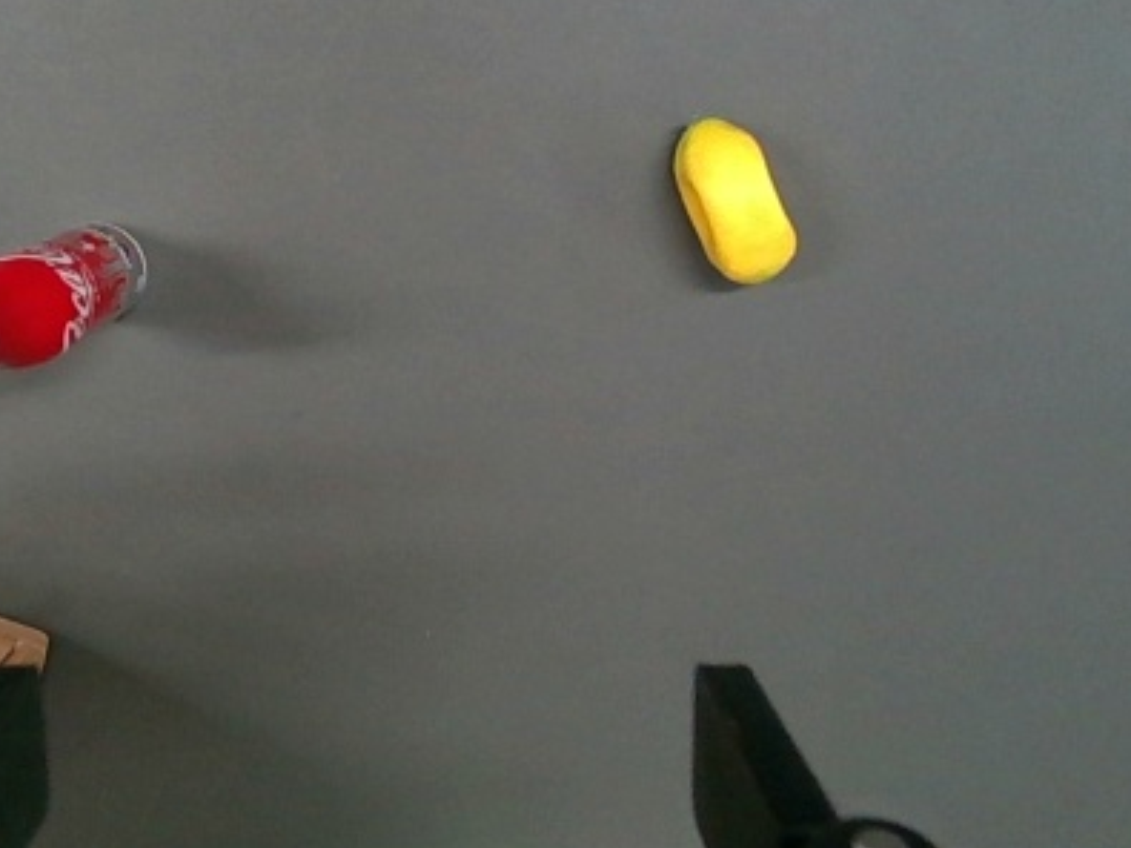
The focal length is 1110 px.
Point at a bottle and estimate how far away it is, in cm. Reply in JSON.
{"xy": [27, 305], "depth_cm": 47.2}
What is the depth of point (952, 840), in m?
0.66
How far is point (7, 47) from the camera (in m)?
0.58
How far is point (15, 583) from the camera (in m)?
0.64
